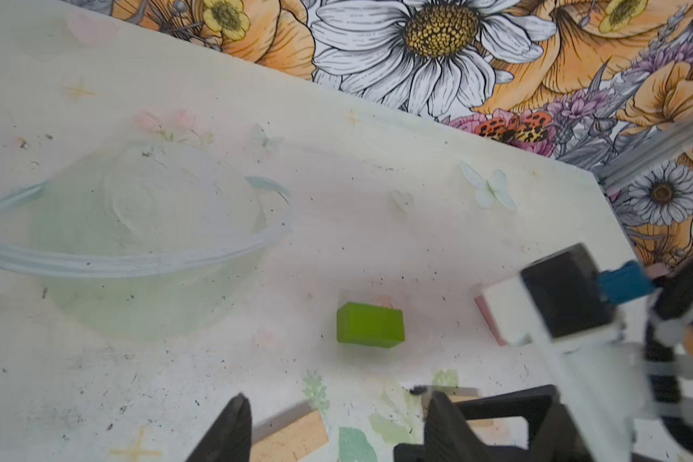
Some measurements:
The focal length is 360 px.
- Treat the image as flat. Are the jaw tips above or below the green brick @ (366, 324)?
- Below.
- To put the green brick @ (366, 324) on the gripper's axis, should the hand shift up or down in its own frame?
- Down.
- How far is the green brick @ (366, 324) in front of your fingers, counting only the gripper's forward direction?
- Approximately 20.1 cm.
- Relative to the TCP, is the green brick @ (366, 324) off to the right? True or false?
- True.
